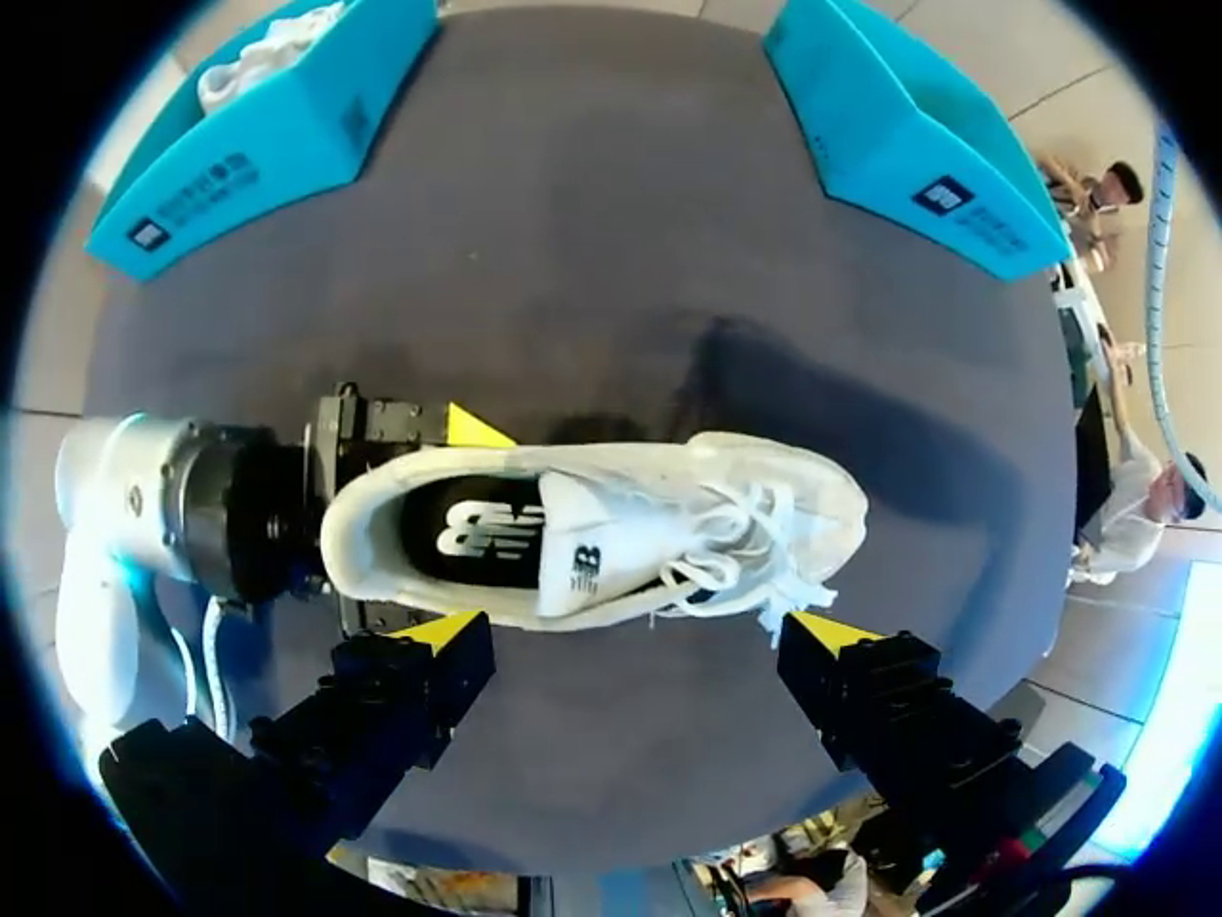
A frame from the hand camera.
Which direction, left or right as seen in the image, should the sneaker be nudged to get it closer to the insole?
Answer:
left
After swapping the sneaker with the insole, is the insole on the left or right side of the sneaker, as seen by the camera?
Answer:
right
